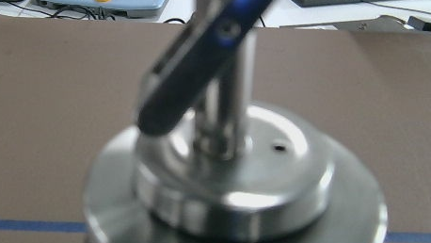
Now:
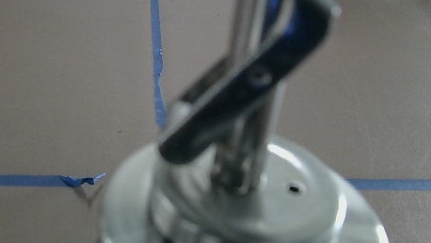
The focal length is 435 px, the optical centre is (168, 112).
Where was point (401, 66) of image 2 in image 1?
out of view
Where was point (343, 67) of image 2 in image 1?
[399, 122]
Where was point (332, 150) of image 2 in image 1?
[393, 204]
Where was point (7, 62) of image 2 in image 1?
[98, 119]
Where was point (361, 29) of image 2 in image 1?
[415, 83]
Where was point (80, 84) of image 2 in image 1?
hidden
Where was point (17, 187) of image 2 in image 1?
hidden
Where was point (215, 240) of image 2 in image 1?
moved
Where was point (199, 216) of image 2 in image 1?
moved
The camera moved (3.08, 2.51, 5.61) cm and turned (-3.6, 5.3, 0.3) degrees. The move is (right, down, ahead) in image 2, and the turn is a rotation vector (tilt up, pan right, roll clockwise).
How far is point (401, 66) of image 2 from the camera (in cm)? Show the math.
Match in image 1: out of view, so can't triangulate
Estimated depth: about 46.4 cm
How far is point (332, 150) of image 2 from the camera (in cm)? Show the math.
Match in image 1: (393, 204)
Lens distortion: small
With the camera's turn undone = (393, 204) rotated by (3.6, -5.3, -0.3) degrees = (342, 172)
Disparity in y = 172 - 150 = 22 px
Pixels from centre = 172 - 112 = 60 px
Depth = (focal length * move down - pixels from centre * move ahead) / disparity = (435 * 2.51 - 60 * 5.61) / 22 = (1091.85 - 336.6) / 22 = 755.25 / 22 = 34.3 cm
